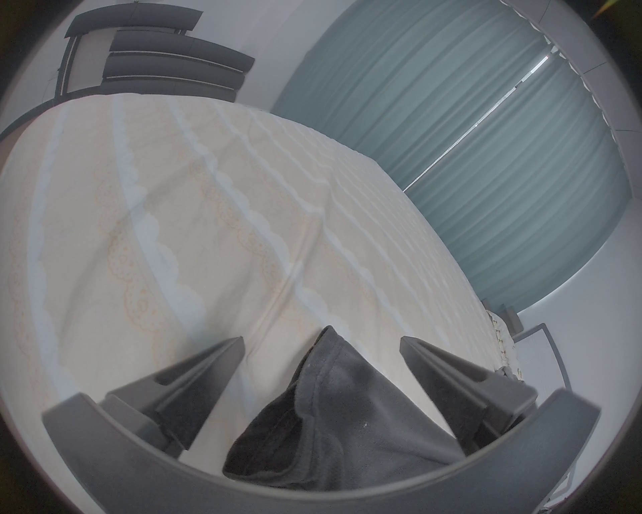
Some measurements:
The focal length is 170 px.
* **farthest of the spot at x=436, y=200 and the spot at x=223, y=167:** the spot at x=436, y=200
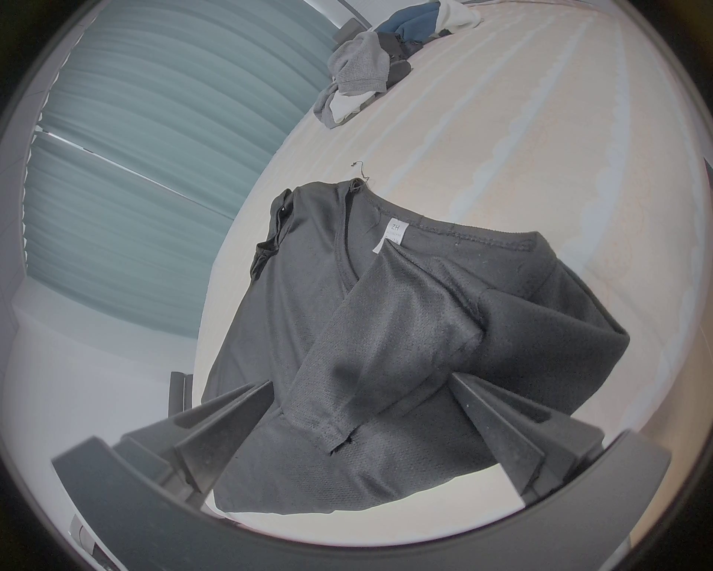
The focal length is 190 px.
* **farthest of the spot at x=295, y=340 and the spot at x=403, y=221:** the spot at x=295, y=340
